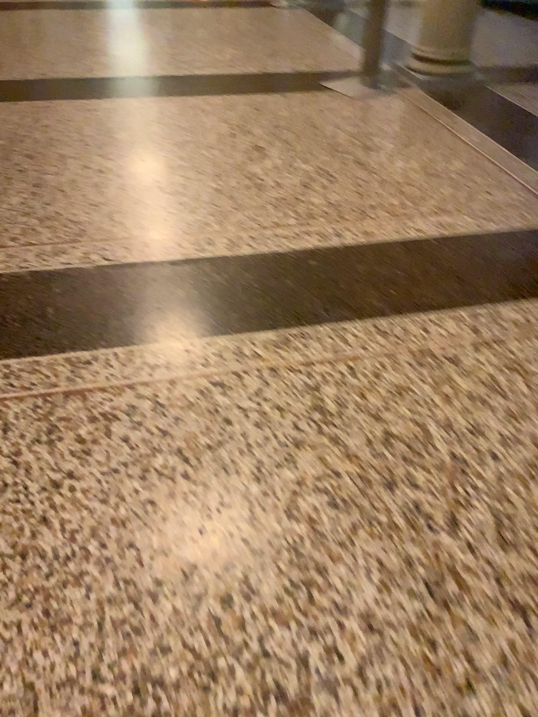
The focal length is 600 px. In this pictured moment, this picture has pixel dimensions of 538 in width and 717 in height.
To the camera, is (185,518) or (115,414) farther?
(115,414)

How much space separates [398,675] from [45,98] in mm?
4253

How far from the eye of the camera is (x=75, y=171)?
10.1 feet

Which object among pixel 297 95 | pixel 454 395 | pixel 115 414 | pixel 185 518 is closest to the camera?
pixel 185 518

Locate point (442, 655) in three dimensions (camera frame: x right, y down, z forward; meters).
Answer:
(0.35, 0.61, 1.19)

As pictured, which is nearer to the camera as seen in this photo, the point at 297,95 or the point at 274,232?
the point at 274,232

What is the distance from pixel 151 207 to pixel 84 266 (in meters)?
0.58

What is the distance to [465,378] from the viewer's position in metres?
1.88

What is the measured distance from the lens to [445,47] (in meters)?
4.35

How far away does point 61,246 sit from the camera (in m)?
2.44

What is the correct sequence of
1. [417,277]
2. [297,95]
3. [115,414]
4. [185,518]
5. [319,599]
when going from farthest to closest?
[297,95] → [417,277] → [115,414] → [185,518] → [319,599]

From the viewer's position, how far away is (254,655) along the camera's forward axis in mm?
1182

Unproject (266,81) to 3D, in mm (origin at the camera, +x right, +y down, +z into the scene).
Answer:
(-13, -2088, 4625)

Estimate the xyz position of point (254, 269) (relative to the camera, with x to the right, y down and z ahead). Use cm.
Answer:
(-5, -32, 237)

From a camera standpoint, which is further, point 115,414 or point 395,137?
point 395,137

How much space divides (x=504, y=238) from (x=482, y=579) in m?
1.79

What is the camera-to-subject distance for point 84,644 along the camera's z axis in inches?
46.6

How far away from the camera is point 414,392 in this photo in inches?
71.7

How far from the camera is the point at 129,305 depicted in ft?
6.96

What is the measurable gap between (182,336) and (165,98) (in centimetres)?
293

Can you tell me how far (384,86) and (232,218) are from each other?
2.48 meters

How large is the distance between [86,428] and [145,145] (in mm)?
2281

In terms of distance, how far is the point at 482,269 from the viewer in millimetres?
2453
